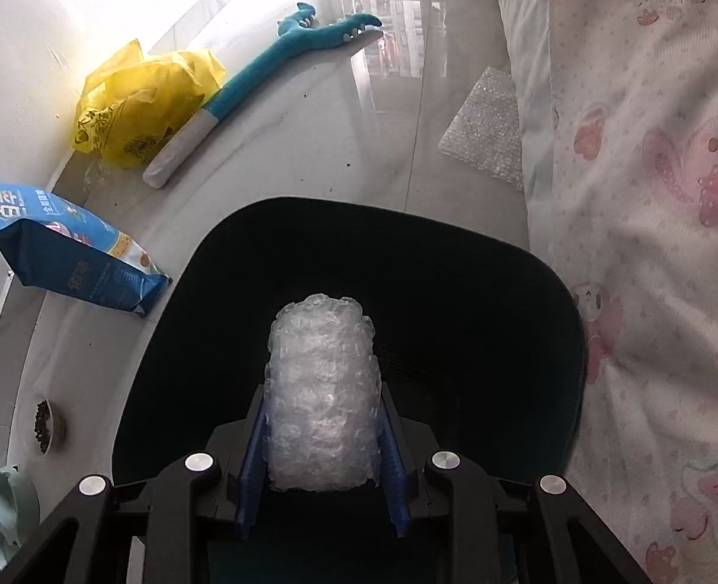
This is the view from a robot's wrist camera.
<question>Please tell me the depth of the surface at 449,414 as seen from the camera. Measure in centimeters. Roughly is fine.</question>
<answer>36</answer>
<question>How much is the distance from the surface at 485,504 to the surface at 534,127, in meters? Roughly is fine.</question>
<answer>0.30</answer>
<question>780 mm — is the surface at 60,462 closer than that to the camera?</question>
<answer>yes</answer>
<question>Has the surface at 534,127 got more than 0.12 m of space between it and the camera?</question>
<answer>yes</answer>
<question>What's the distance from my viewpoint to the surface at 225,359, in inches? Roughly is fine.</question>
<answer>9</answer>
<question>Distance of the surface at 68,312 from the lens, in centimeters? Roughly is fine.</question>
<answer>54</answer>
